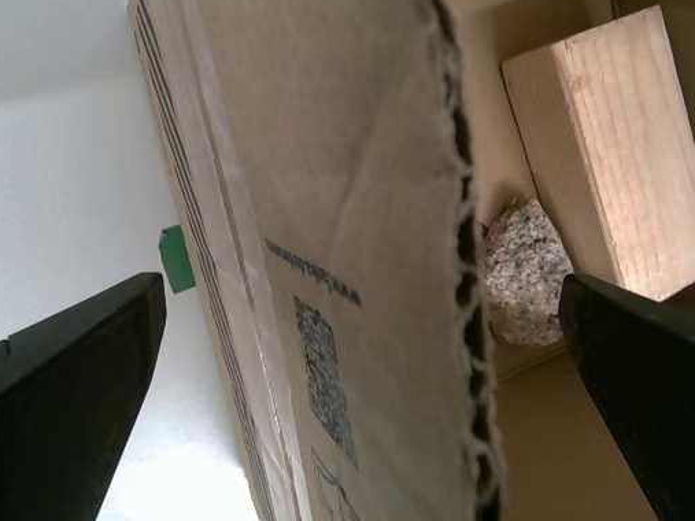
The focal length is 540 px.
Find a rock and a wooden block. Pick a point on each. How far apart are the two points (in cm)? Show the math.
Rock: pixel (527, 263), depth: about 23.5 cm
Wooden block: pixel (596, 100), depth: about 21.9 cm
Gap in the image plane: about 7.2 cm
Depth gap = 23.5 - 21.9 = 1.6 cm
Total distance = sqrt(gap in the image plane^2 + depth gap^2) = sqrt(7.2^2 + 1.6^2) = 7.4 cm
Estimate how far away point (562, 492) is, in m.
0.184
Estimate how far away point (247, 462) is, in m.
0.222
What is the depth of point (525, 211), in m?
0.238
